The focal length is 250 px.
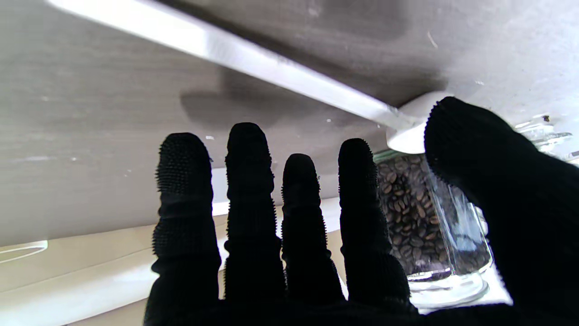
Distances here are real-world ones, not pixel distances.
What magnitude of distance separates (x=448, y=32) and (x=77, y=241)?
0.580 meters

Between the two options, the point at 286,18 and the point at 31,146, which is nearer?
the point at 286,18

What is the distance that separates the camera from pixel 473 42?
0.099 m

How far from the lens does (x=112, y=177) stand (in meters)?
0.169

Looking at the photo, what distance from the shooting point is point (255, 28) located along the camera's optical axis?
0.237 ft

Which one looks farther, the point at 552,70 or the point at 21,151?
the point at 552,70

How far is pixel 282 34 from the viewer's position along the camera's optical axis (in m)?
0.076

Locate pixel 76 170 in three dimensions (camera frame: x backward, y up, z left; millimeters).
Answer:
(-145, -6, 130)

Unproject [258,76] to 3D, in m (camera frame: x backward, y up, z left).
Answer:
(-0.092, 0.031, 0.013)

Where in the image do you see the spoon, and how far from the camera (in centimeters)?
(272, 68), 8.8 centimeters

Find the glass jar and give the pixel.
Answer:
[420,222]

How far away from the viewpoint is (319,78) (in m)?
0.098

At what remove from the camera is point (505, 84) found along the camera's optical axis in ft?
0.476

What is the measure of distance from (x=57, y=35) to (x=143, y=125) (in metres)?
0.054

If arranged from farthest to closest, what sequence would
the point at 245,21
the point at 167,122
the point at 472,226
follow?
the point at 472,226, the point at 167,122, the point at 245,21

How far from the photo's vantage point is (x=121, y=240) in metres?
0.444

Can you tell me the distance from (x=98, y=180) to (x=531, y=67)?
0.273 meters

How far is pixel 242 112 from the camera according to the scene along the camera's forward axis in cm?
11.7
